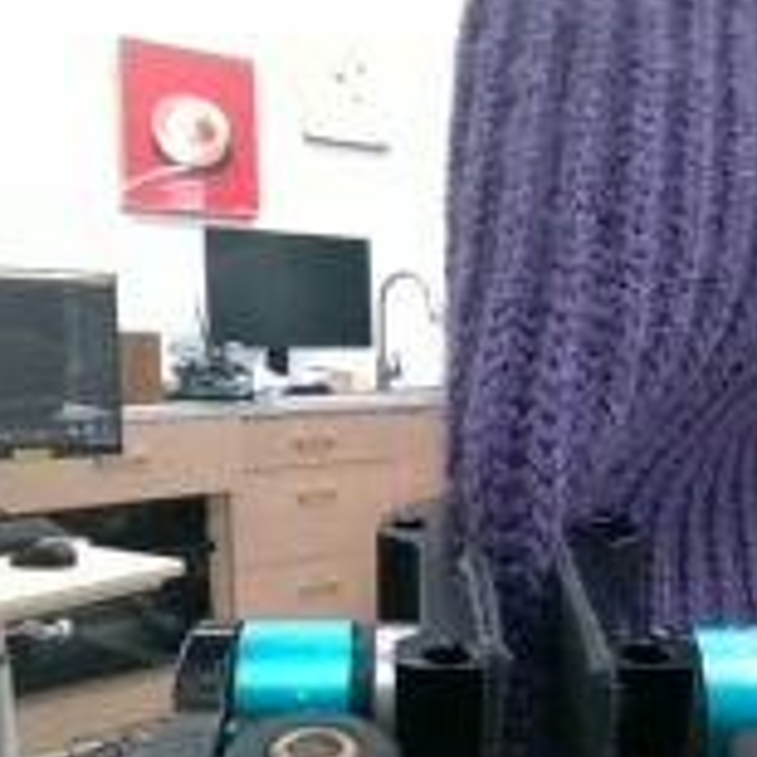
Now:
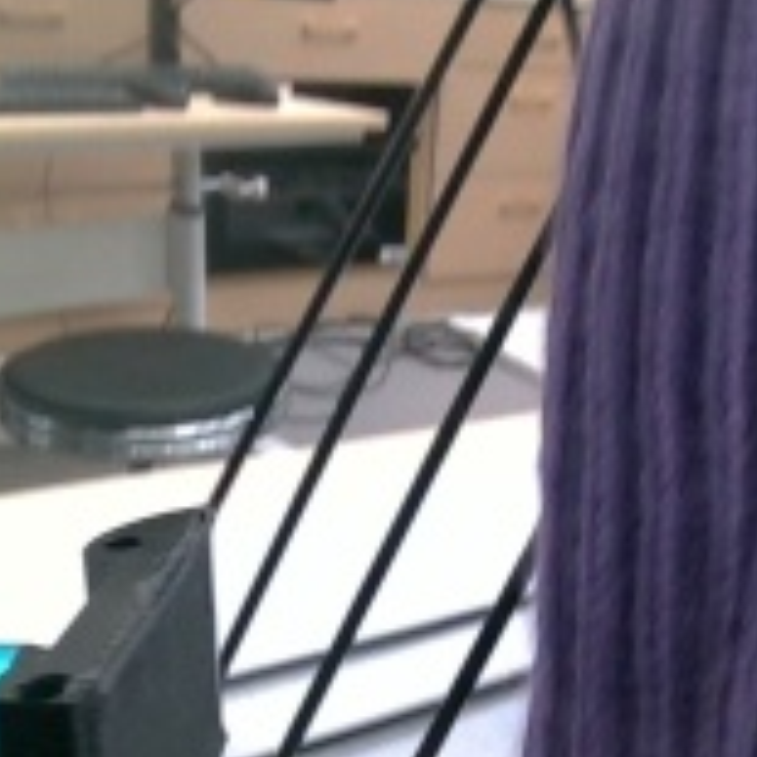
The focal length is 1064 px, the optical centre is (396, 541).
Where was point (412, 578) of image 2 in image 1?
out of view
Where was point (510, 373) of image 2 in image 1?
hidden
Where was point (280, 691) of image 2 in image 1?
out of view
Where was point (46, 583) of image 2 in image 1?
out of view
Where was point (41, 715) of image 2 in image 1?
on the gripper
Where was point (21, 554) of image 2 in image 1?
out of view
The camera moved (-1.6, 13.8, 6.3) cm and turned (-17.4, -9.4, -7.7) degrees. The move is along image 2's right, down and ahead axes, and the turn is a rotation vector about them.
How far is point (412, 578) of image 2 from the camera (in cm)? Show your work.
Match in image 1: out of view, so can't triangulate
Depth by eye ≈ 32.3 cm
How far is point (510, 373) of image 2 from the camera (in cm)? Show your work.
Match in image 1: hidden, so can't triangulate
Depth by eye ≈ 262.1 cm
